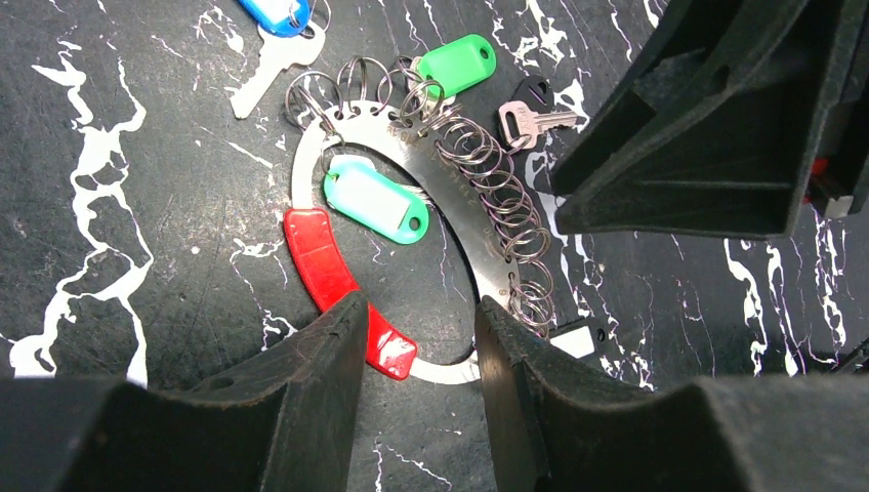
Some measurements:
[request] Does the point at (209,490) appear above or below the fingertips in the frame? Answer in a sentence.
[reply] The point at (209,490) appears below the fingertips in the frame.
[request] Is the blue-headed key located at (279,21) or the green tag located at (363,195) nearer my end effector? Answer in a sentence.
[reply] The green tag, it's closer.
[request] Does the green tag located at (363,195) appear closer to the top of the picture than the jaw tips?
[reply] Yes.
